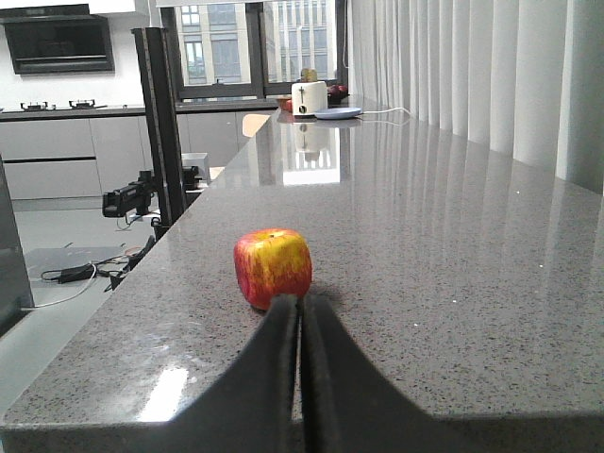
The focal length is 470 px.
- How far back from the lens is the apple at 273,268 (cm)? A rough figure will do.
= 39
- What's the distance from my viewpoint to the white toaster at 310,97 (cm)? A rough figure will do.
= 222
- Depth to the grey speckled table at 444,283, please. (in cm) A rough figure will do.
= 45
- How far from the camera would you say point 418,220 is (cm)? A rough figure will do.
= 65
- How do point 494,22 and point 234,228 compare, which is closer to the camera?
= point 234,228
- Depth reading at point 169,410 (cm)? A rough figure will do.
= 30
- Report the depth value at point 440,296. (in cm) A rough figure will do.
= 43
